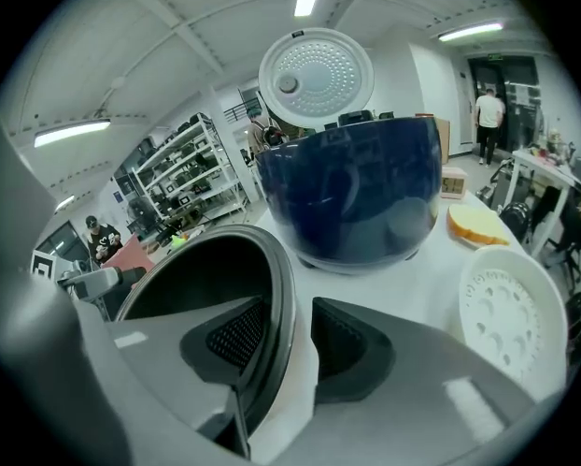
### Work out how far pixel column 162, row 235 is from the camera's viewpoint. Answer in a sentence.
The estimated depth of pixel column 162, row 235 from the camera is 90.6 inches.

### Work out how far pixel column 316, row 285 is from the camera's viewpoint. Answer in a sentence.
The estimated depth of pixel column 316, row 285 from the camera is 9.1 inches.

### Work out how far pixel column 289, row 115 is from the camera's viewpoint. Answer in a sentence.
The estimated depth of pixel column 289, row 115 from the camera is 11.1 inches.

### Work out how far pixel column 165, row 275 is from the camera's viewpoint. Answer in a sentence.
The estimated depth of pixel column 165, row 275 from the camera is 5.7 inches.

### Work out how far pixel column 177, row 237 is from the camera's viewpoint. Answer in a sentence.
The estimated depth of pixel column 177, row 237 from the camera is 76.8 inches.

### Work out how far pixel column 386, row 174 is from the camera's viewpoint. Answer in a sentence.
The estimated depth of pixel column 386, row 174 from the camera is 4.3 inches.

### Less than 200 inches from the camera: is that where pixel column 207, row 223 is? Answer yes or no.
Yes.

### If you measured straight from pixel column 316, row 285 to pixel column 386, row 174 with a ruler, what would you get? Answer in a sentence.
The distance from pixel column 316, row 285 to pixel column 386, row 174 is 7.6 inches.

